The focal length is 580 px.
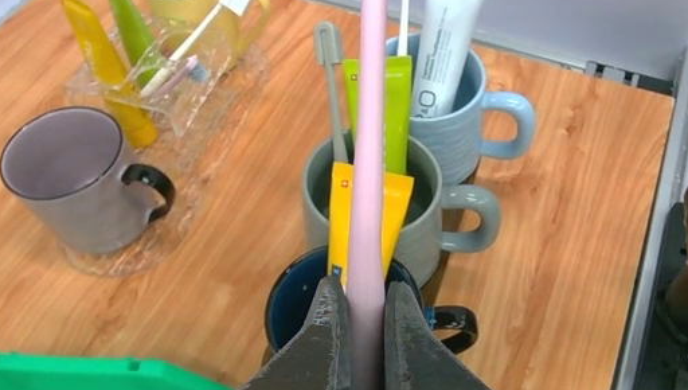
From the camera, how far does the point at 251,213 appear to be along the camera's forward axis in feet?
1.655

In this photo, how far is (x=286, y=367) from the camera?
89 mm

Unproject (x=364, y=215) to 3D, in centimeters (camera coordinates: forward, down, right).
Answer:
(12.2, 0.5, 0.5)

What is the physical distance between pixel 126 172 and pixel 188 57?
125 mm

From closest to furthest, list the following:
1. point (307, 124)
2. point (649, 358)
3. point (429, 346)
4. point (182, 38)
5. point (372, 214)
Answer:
point (429, 346) < point (372, 214) < point (649, 358) < point (182, 38) < point (307, 124)

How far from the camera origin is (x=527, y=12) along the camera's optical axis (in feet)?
2.116

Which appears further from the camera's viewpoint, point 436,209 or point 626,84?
point 626,84

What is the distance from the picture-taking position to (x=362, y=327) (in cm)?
11.7

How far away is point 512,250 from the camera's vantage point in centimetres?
46.5

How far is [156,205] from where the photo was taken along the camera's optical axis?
0.495 meters

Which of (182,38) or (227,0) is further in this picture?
(182,38)

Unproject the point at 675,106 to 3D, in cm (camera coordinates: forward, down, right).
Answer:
(54.6, -8.5, 32.0)

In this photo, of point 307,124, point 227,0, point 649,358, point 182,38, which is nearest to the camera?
point 649,358

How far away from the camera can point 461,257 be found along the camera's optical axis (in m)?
0.464

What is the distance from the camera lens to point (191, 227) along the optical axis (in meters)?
0.500

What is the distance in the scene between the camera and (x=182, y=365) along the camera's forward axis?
0.429 m

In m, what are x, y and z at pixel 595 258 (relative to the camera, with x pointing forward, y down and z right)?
(0.454, 0.052, 0.203)

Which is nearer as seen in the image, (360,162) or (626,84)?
(360,162)

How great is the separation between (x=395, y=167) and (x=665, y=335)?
235mm

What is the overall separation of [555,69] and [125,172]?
1.370 ft

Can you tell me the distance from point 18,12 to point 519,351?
64.9 cm

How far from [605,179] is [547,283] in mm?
121

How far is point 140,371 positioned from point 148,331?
105 millimetres
